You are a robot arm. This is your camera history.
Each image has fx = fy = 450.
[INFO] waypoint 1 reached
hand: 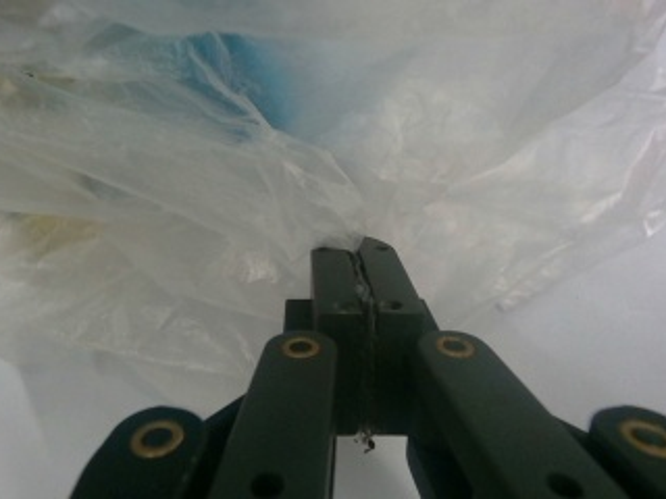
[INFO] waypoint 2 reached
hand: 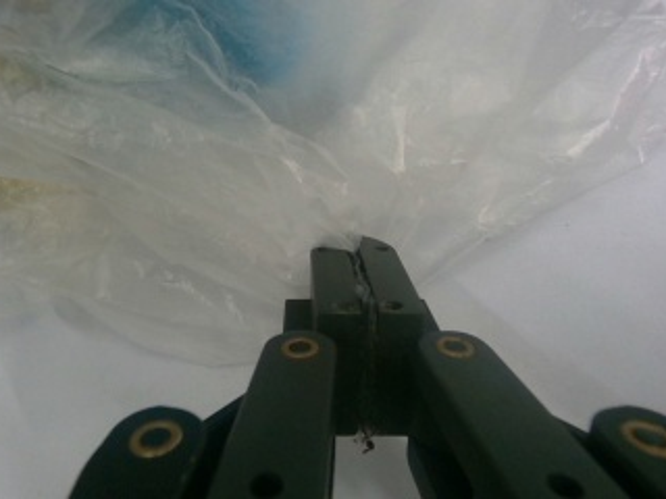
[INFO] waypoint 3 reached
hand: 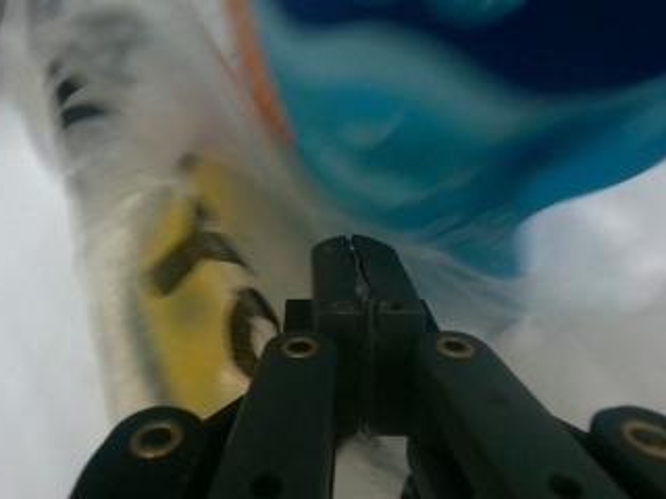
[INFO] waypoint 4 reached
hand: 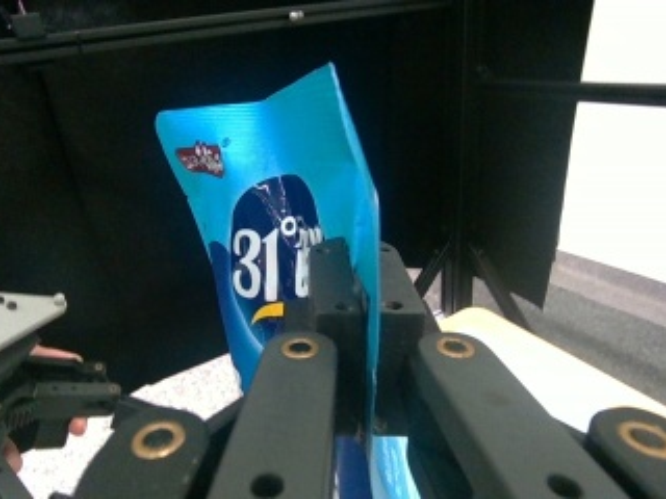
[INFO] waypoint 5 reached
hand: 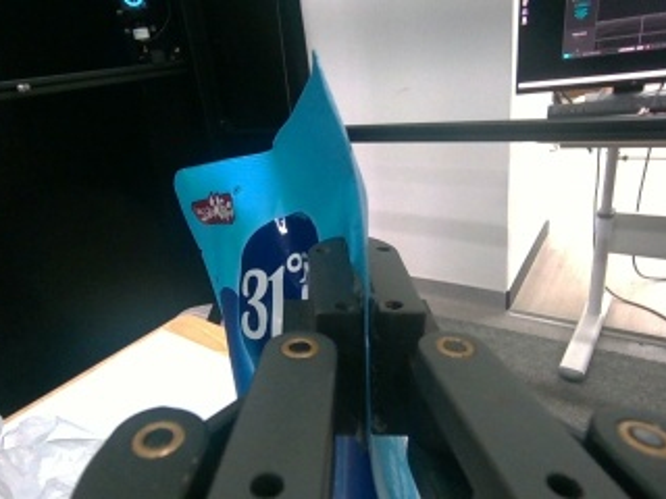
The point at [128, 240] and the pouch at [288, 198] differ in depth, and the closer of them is the pouch at [288, 198].
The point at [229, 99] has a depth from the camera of one hundred forty-two centimetres.
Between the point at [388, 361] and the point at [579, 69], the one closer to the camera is the point at [388, 361].
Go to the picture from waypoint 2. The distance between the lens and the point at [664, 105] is twelve centimetres.
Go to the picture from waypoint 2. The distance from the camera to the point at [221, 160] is thirteen centimetres.
